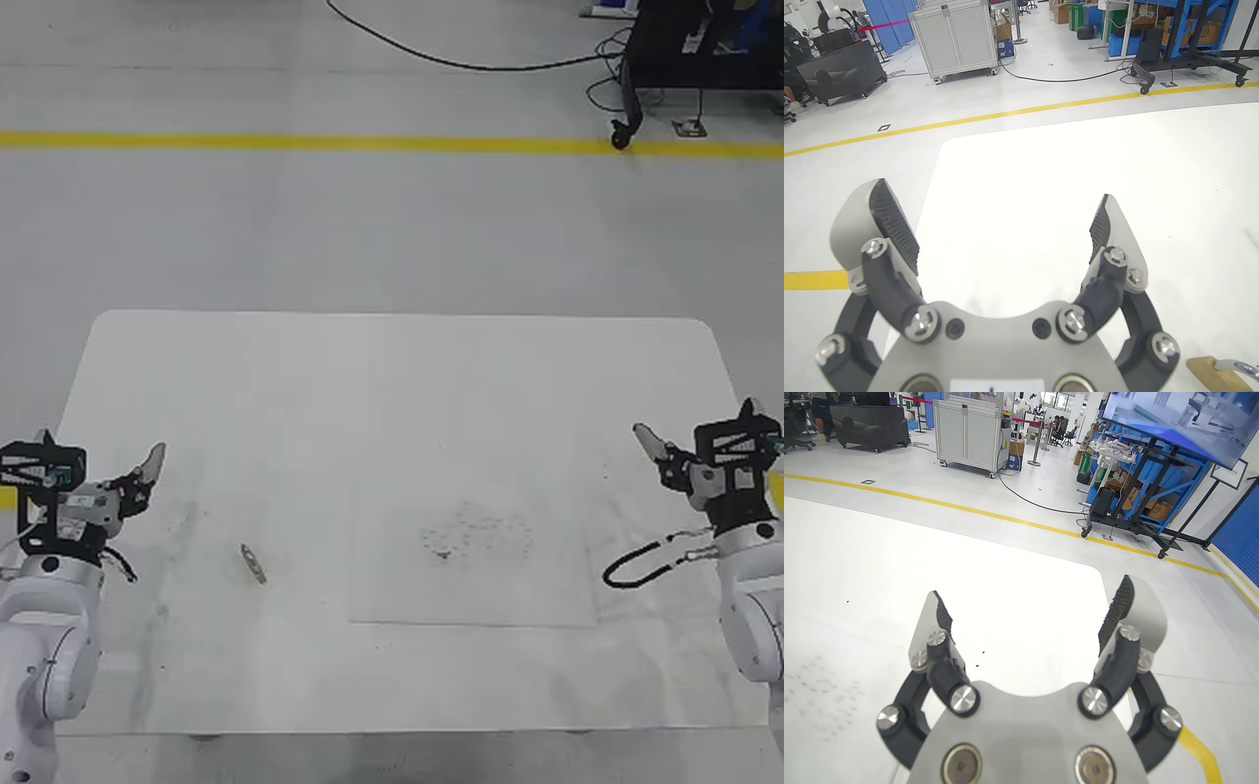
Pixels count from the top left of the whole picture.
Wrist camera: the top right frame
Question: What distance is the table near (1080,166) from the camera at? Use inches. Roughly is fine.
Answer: 14in.

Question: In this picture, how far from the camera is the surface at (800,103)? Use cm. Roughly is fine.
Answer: 348cm.

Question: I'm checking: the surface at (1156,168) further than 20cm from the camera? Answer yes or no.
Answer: Yes.

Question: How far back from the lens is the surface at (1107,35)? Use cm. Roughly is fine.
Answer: 315cm.

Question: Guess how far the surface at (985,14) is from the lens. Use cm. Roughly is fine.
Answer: 232cm.

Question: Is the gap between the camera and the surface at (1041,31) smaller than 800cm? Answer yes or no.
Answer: Yes.

